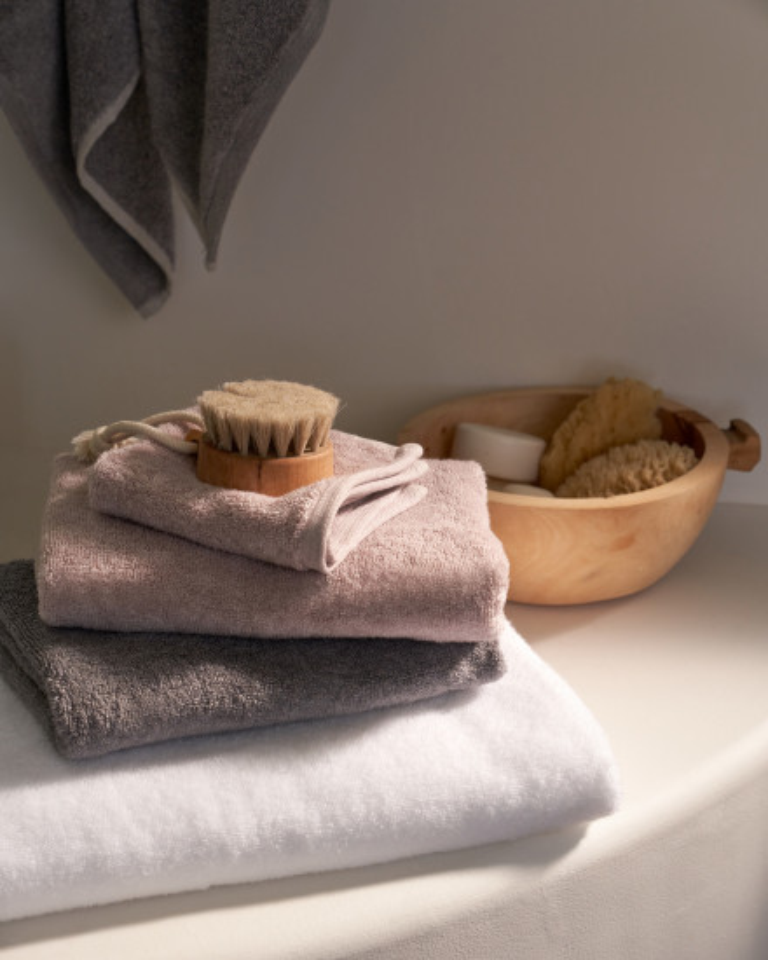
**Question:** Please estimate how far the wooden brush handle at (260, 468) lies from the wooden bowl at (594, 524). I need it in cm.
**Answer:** 24.6 centimeters

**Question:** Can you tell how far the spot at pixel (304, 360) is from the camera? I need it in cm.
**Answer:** 123.2 centimeters

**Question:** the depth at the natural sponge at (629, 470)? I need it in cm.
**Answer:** 107.5 centimeters

